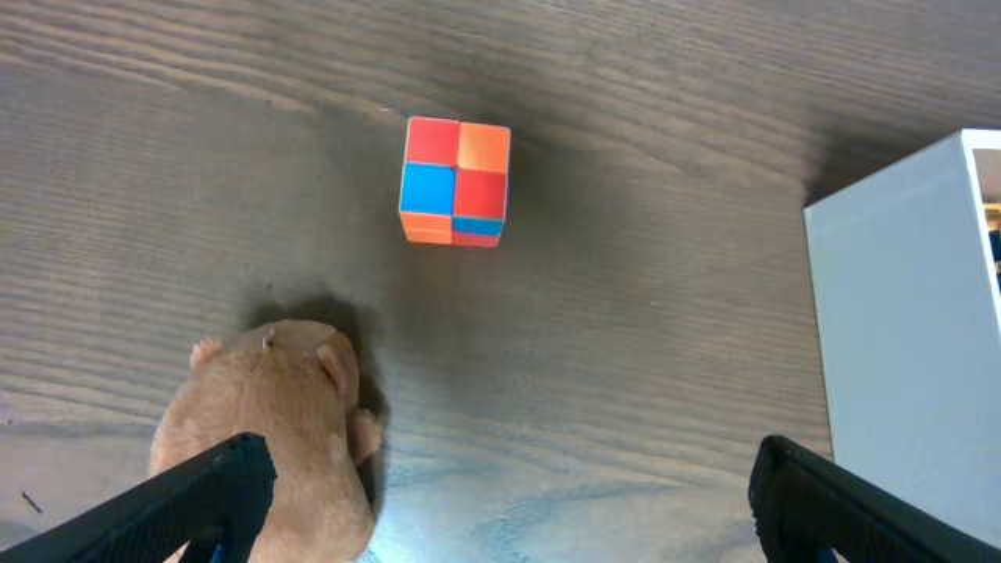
Q1. Put a dot at the midpoint of the brown furry plush toy and the cube at 457,155: is the brown furry plush toy to the dot's left or right?
A1. left

Q2. From the camera's viewpoint, would 'go right of the brown furry plush toy' be a good hint for finding the cube at 457,155?
A2. yes

